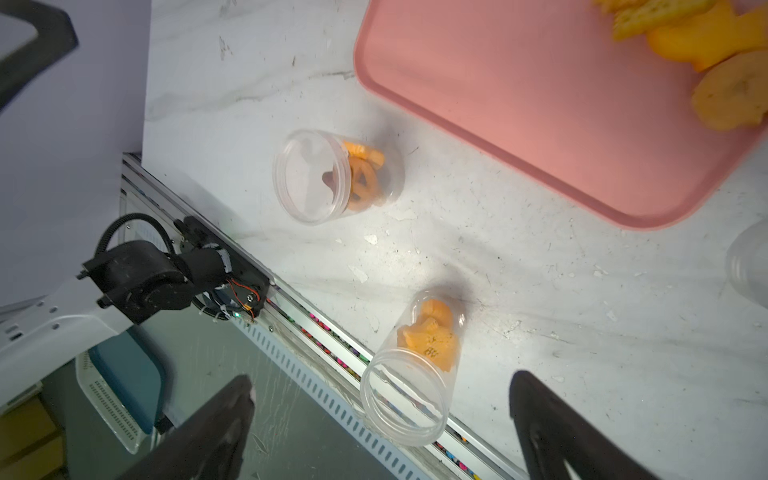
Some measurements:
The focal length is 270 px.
Give the distance from the end effector fingertips to the pink tray at (518, 74). Give it in cm.
24.8
Give the distance from the end effector fingertips to the translucent lid at (310, 172). Give it in cm.
14.4
